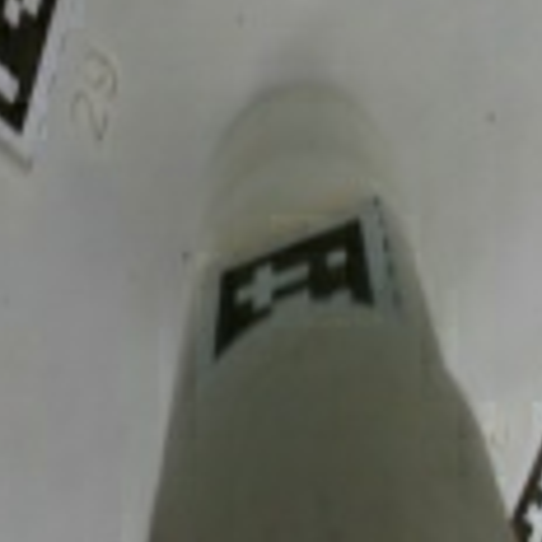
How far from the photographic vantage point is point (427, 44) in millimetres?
133

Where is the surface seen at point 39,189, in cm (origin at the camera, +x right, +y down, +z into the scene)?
(-4.3, -0.9, 13.8)

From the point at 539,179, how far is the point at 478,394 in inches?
1.05

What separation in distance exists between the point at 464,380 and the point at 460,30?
39mm

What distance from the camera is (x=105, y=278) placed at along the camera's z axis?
5.60 inches

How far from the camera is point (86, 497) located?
0.152 meters

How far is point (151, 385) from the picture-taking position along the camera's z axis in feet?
0.482

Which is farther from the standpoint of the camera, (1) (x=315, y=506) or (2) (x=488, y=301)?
(2) (x=488, y=301)

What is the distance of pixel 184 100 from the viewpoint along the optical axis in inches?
5.33

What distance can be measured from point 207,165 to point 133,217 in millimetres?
15

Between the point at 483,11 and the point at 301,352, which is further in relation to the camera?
the point at 483,11

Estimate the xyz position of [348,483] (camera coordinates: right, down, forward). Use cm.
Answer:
(0.7, 1.1, 6.9)

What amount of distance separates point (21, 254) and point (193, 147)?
35mm

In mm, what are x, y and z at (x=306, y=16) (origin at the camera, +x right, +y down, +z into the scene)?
(6, -26, 132)

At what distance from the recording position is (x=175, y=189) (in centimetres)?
13.9

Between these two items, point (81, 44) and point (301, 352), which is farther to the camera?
point (81, 44)

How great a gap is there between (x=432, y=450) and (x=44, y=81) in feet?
0.290

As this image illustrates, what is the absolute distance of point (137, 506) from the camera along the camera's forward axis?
15.2 cm

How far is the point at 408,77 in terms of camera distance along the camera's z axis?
0.134m

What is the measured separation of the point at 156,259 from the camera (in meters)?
0.142
